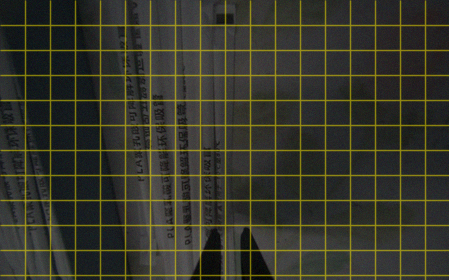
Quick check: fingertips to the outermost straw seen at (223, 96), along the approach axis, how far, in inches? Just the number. 1.4
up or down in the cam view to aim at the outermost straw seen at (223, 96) up
